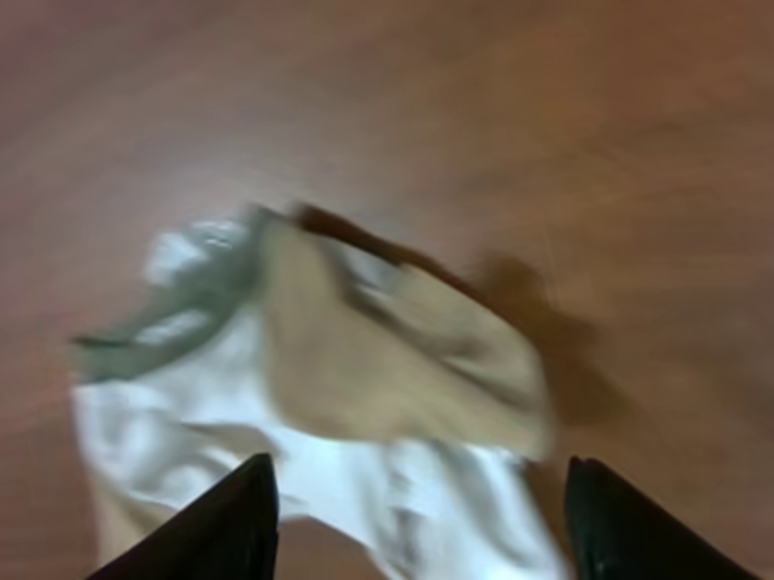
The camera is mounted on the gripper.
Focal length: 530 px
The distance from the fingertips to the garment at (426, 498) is 102 mm.
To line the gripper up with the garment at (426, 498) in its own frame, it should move 3 mm to the left and 76 mm down.
